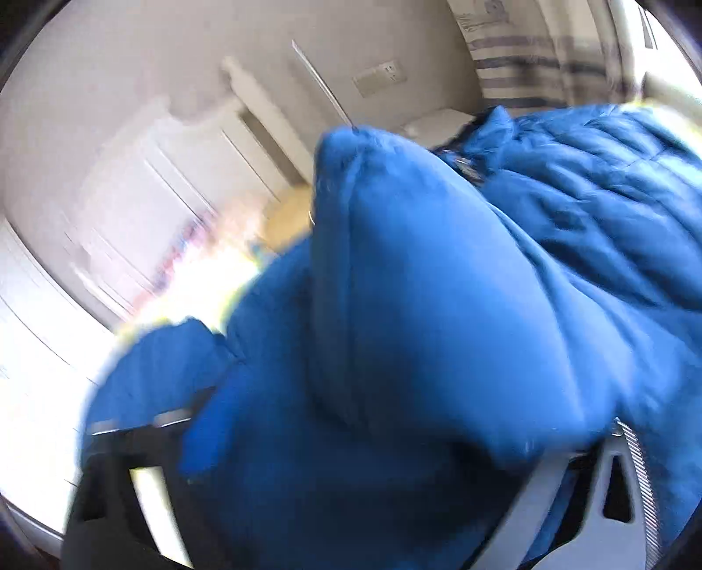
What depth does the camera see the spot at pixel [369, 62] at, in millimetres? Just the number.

674

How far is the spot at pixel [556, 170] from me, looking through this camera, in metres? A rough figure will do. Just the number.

0.14

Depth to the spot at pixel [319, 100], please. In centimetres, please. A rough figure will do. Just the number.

76

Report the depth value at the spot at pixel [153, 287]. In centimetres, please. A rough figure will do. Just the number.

119

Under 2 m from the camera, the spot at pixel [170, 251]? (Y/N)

Y

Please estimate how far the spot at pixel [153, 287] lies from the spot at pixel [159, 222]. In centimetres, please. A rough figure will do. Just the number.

43

